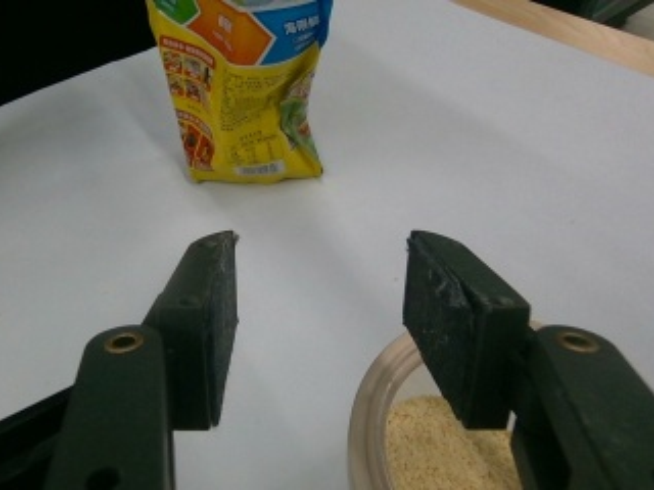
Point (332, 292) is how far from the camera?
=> Estimated at 10.0 in.
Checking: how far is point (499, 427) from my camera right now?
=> About 3.2 in.
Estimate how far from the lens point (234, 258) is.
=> Roughly 4.3 in.
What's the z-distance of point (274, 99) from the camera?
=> The camera is 10.2 in from point (274, 99).
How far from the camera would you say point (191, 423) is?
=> Point (191, 423) sits about 2.9 in away.
